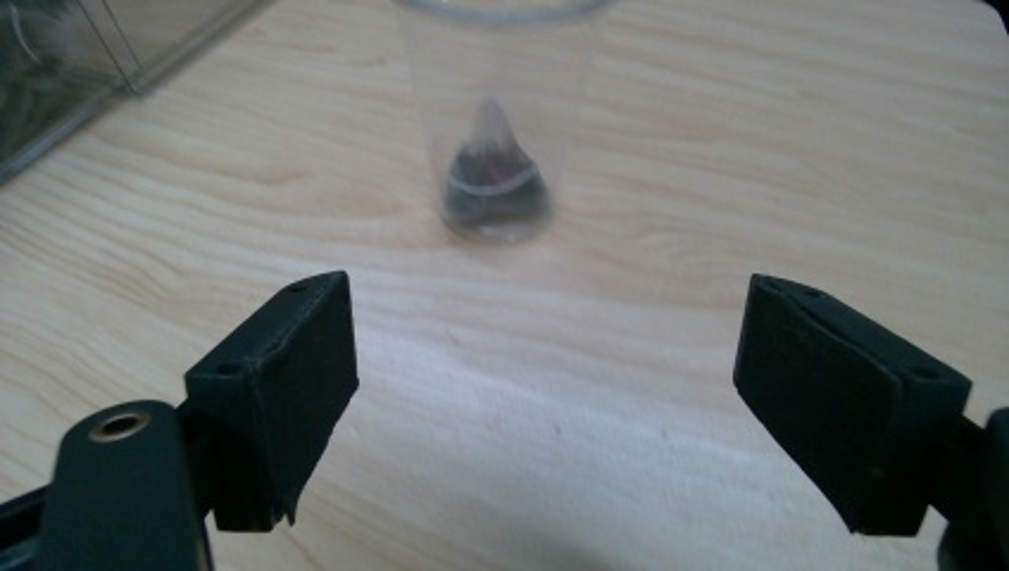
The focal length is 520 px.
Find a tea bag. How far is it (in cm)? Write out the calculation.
Location: (496, 189)
Opposite edges: (453, 162), (534, 162)
Size in the image = 534 − 453 = 81 px
Physical size ≈ 2.8 cm
Depth = focal length × physical size ÷ size in the image = 520 × 2.8 ÷ 81 = 18.0 cm
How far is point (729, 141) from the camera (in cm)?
25.2
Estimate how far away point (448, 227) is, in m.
0.212
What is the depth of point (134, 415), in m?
0.063
